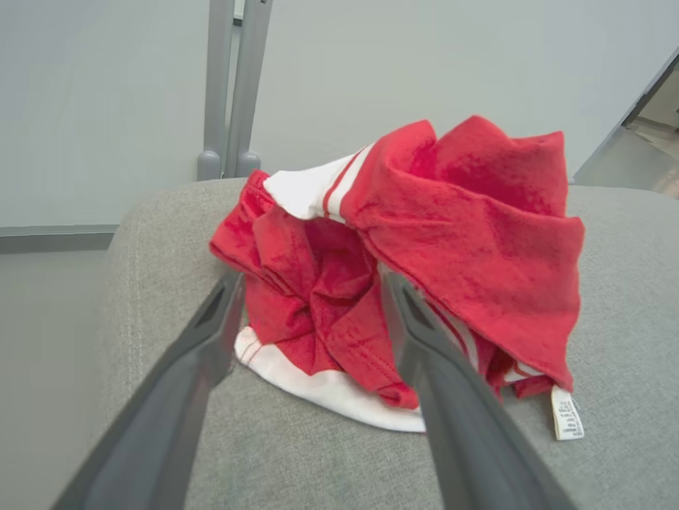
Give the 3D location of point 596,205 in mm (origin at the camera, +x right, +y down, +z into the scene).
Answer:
(388, -75, 560)

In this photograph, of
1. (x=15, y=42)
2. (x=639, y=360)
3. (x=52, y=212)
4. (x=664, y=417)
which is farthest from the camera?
(x=52, y=212)

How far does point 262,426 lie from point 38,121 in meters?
0.54

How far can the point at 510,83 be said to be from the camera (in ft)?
2.43

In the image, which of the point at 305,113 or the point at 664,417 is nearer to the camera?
the point at 664,417

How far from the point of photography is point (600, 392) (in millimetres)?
263

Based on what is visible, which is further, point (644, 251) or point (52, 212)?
point (52, 212)

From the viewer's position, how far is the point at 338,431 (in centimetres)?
18.8

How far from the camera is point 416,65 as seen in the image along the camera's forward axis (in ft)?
2.06

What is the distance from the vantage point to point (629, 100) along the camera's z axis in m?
0.93

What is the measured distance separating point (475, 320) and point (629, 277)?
0.35 meters

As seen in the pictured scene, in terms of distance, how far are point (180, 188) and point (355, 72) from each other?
40.0 cm

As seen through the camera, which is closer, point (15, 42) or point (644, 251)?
point (15, 42)

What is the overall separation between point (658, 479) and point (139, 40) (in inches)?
26.24

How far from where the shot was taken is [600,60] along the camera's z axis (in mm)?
792

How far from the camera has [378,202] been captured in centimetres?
16.1

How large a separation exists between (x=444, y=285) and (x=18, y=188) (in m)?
0.65

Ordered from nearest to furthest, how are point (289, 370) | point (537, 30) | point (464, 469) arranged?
point (464, 469) < point (289, 370) < point (537, 30)

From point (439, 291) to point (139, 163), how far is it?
0.56 m

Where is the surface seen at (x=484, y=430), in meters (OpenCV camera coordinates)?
(0.026, 0.032, 0.066)

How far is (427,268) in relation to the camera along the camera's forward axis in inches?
6.40

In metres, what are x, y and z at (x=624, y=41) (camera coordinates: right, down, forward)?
(0.614, -0.461, 0.780)

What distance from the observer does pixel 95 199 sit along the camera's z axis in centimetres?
55.2
